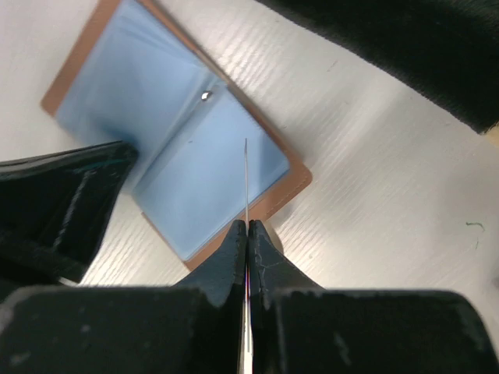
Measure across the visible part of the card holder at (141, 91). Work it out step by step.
True size ≈ 14.7 cm
Edges: (83, 34), (242, 209)
Apparent size = √((242 - 83)² + (209 - 34)²) = 236 px
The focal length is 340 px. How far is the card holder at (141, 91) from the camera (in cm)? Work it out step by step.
Depth = focal length × true size / apparent size = 340 × 14.7 / 236 = 21.2 cm
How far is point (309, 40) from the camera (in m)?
0.181
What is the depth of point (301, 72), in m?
0.187
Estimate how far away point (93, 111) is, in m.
0.222
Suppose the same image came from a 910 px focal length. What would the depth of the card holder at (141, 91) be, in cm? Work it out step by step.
Depth = focal length × true size / apparent size = 910 × 14.7 / 236 = 56.7 cm
